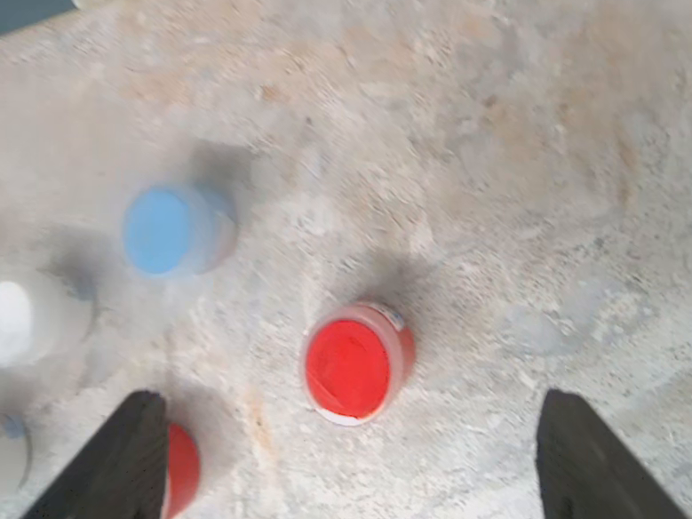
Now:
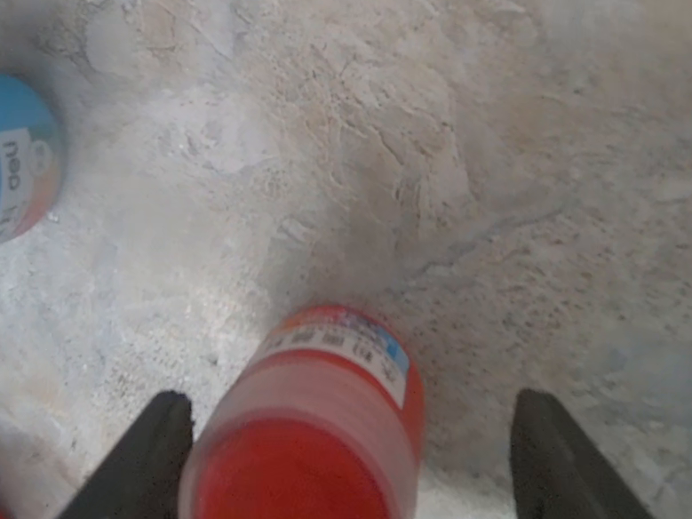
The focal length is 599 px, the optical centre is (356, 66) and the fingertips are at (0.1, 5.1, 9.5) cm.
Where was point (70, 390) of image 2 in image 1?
[231, 357]
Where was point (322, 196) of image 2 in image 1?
[362, 245]
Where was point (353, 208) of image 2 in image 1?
[378, 250]
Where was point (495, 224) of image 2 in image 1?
[445, 255]
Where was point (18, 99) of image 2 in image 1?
[219, 199]
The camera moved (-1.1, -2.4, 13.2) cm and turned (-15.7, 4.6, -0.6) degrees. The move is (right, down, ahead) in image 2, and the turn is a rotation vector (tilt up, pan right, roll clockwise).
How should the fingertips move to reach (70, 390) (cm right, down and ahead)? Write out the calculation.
Same point in image 1: (231, 357)
Lens distortion: small
With the camera's turn undone = (231, 357) rotated by (15.7, -4.6, 0.6) degrees = (191, 176)
Parallax in y = 176 - 390 = -214 px
Pixels from centre = 176 - 66 = 110 px
Depth = (focal length * move down - pixels from centre * move ahead) / parallax = (599 * (-2.4) - 110 * 13.2) / (-214) = (-1437.6 - 1452) / (-214) = -2889.6 / (-214) = 13.5 cm
Right of the camera: about -6.4 cm
Down from the camera: about 6.8 cm
From the fingertips = (right, down, depth) - fingertips = (-6.4, 6.8, 13.5) - (0.1, 5.1, 9.5) = (-6.5, 1.7, 4.0) cm
Between the fingers? no
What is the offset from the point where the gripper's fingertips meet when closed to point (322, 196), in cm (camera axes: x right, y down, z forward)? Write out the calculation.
Same point in image 1: (362, 245)
Lens distortion: small, but non-square pixels can throw off triangulation
Estimated depth: about 11.6 cm
Right of the camera: about -0.7 cm
Down from the camera: about 2.3 cm
From the fingertips = (right, down, depth) - fingertips = (-0.7, 2.3, 11.6) - (0.1, 5.1, 9.5) = (-0.8, -2.8, 2.1) cm
Between the fingers? no
